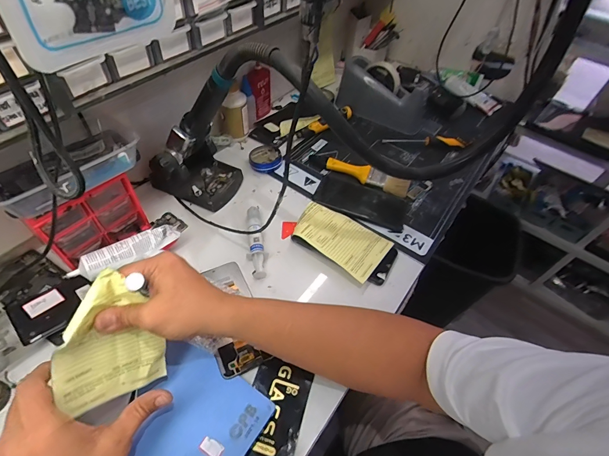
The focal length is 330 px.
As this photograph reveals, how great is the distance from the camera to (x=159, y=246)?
0.496 metres

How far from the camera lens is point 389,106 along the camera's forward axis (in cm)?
74.9

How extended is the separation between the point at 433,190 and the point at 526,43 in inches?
21.56

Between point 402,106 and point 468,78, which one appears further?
point 468,78

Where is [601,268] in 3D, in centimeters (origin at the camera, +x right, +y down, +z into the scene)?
(113.1, 15.6, 126.4)

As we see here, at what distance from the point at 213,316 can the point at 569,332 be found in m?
1.606

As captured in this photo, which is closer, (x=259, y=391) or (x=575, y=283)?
(x=259, y=391)

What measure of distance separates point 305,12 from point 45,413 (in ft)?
1.211

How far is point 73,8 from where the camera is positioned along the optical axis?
141 mm

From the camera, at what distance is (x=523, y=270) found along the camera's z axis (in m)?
1.378

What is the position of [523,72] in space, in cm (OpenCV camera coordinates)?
(64.2, -45.5, 97.0)

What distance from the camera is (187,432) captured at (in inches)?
14.26

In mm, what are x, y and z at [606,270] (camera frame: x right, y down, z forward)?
(1132, 160, 1241)

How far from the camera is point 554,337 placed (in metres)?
1.336

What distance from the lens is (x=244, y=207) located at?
579mm

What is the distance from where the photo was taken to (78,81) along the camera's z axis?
13.10 inches

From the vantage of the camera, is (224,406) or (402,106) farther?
(402,106)

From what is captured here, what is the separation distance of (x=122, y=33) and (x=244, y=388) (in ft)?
1.203

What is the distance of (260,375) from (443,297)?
0.674 m

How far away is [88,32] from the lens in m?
0.151

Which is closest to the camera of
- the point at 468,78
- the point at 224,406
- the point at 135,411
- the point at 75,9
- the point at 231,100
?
the point at 75,9

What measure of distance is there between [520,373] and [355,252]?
264 mm

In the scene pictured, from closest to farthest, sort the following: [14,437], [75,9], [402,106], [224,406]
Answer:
1. [75,9]
2. [14,437]
3. [224,406]
4. [402,106]
